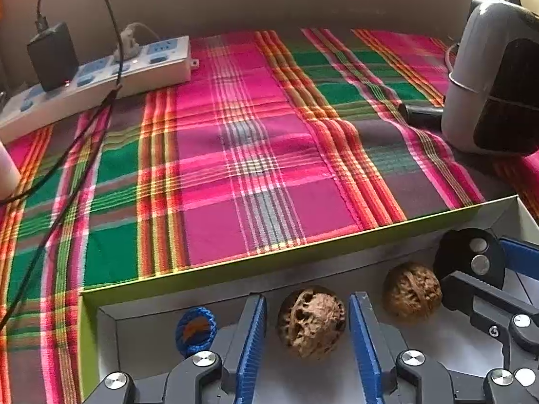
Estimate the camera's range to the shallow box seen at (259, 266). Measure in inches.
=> 4.8 in
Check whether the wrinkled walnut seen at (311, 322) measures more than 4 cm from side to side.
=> nope
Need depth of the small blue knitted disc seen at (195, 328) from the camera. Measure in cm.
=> 11.4 cm
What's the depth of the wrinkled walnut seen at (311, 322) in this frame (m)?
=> 0.112 m
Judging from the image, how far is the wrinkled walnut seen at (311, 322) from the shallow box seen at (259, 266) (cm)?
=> 3.1 cm
